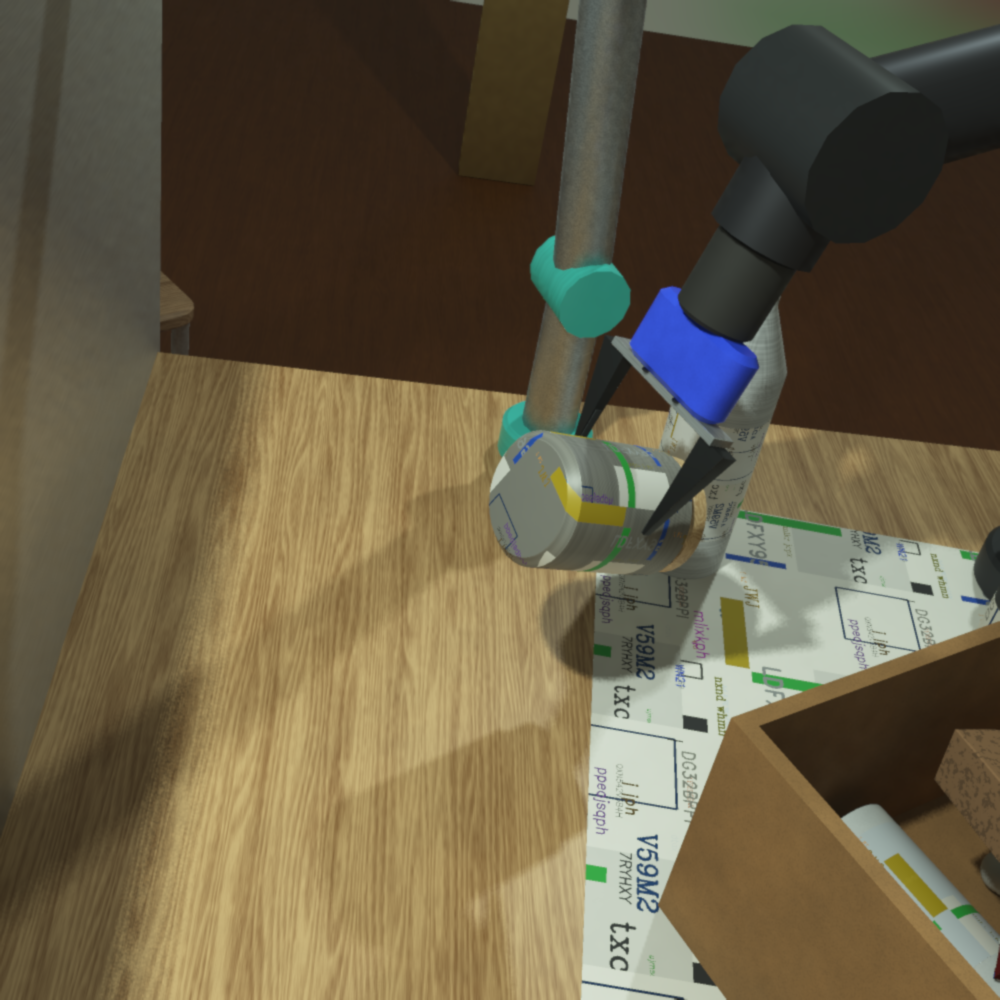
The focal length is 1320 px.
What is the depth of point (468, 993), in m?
0.75
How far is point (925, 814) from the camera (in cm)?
90.7
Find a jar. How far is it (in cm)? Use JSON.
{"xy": [590, 506], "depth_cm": 79.4}
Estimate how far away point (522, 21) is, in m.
3.50
